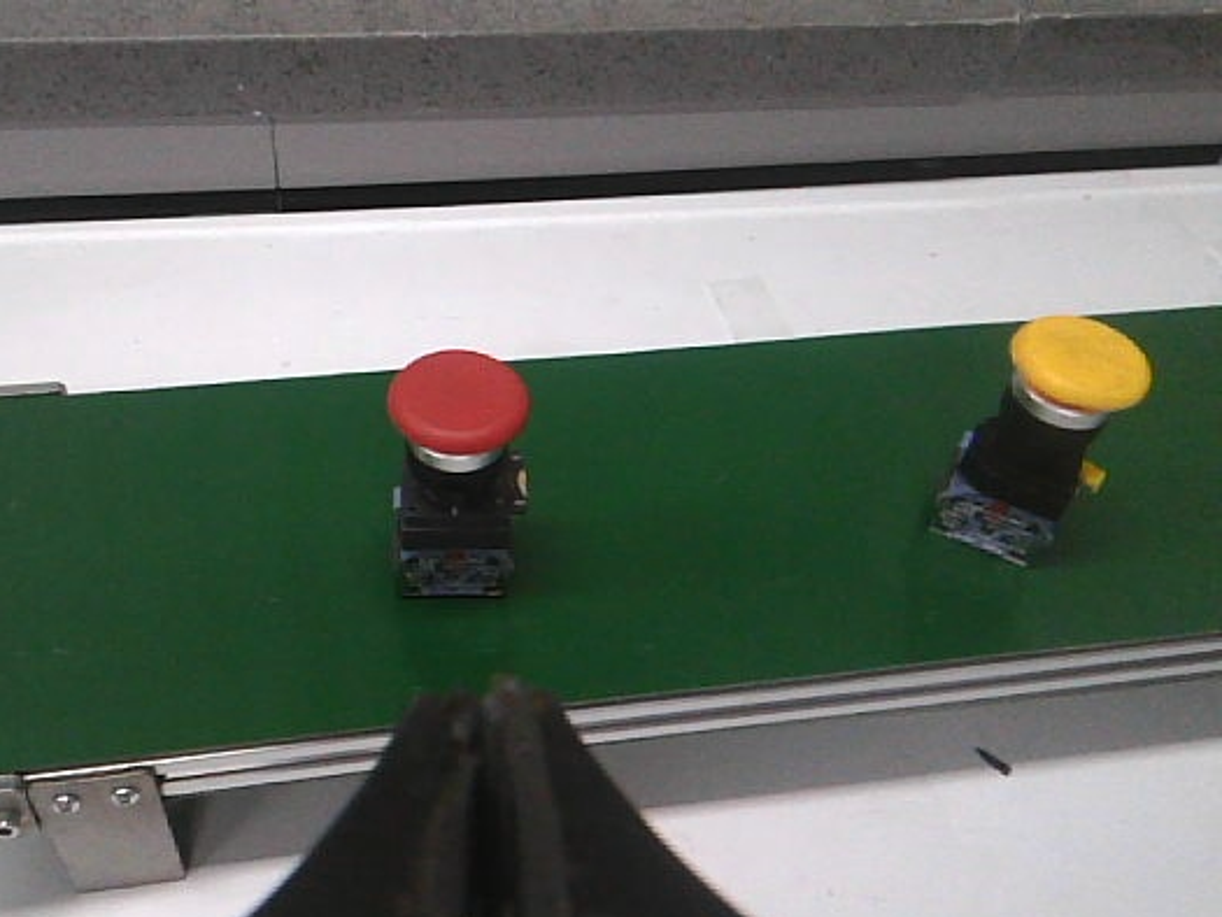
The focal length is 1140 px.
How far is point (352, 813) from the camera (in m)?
0.085
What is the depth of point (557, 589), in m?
0.359
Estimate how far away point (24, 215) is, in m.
0.582
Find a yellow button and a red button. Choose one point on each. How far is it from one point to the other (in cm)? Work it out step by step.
Yellow button: at (1078, 361), depth ≈ 33.3 cm
Red button: at (459, 401), depth ≈ 31.0 cm
Difference across the image ≈ 17.8 cm
Depth difference = 33.3 − 31.0 = 2.3 cm
Total distance = √(difference across the image² + depth difference²) = √(17.8² + 2.3²) = 17.9 cm
